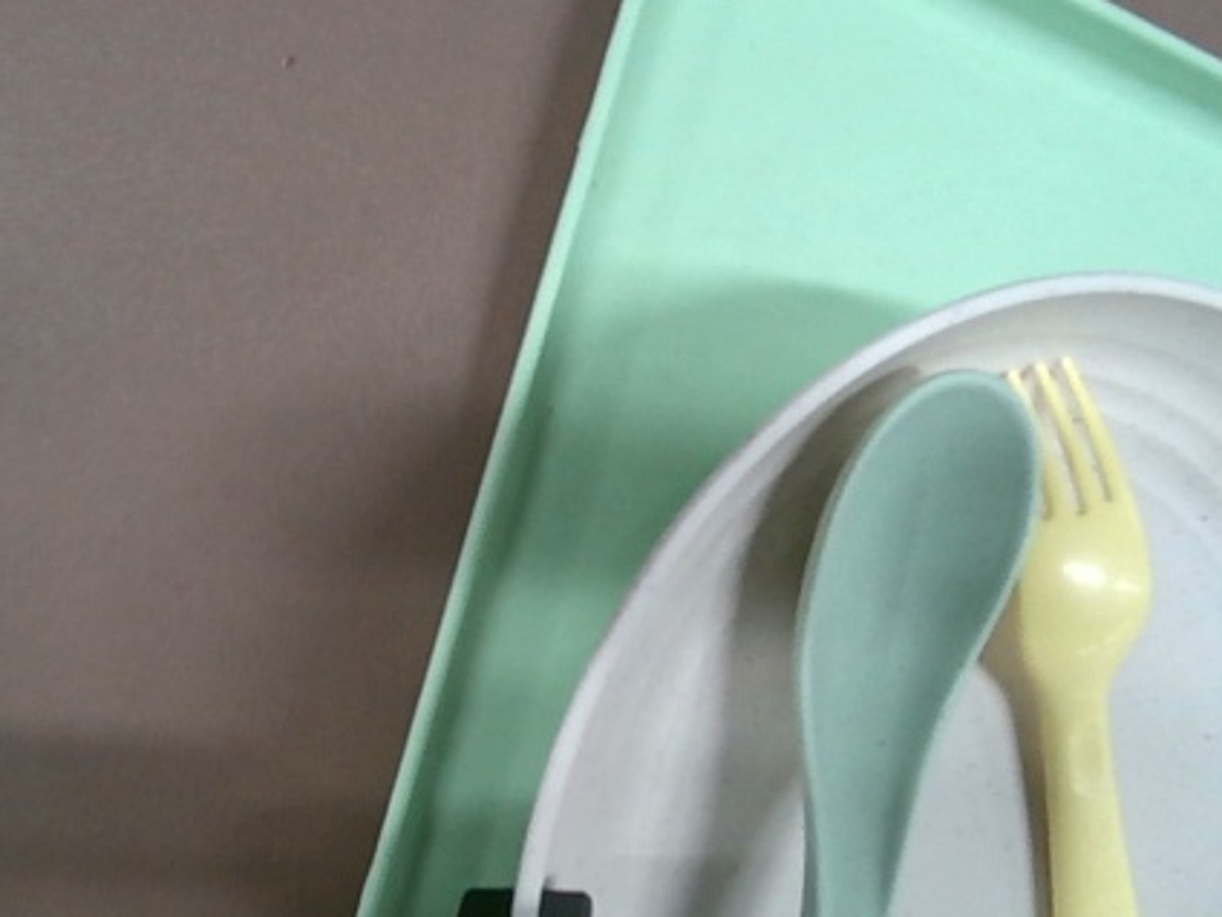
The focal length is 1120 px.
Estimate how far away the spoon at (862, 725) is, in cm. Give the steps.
Physical span: about 9.0 cm
Opposite edges: (801, 915), (975, 374)
Apparent span = sqrt((975 - 801)^2 + (915 - 374)^2) = 568 px
Distance = focal length * physical span / apparent span = 1120 * 9.0 / 568 = 17.7 cm
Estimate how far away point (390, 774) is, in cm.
20.5
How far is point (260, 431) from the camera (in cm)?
19.1
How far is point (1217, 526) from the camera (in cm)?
20.6
